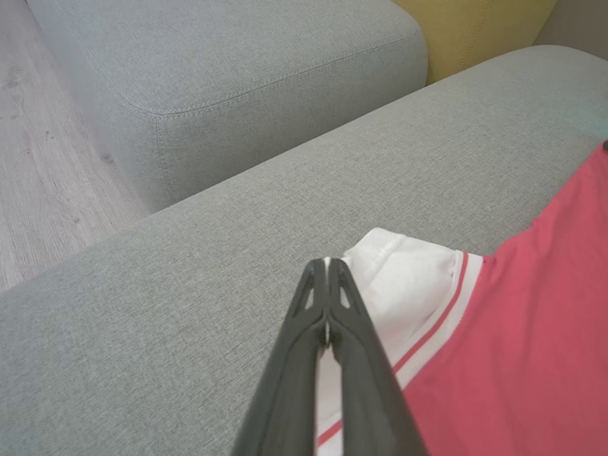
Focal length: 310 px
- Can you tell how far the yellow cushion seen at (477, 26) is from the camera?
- Close to 0.547 meters.
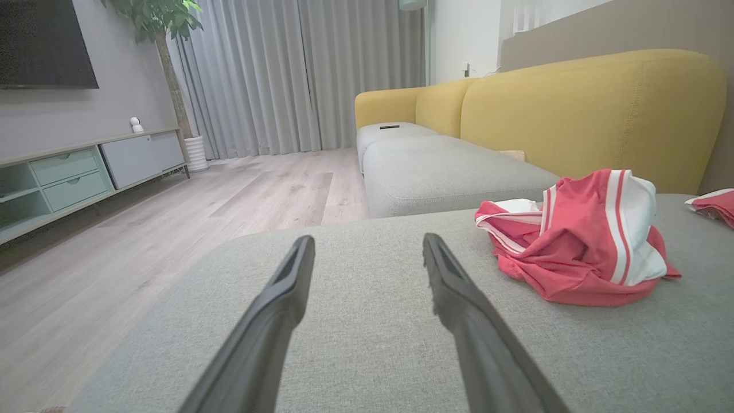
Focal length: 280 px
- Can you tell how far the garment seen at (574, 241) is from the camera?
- Close to 0.269 meters.
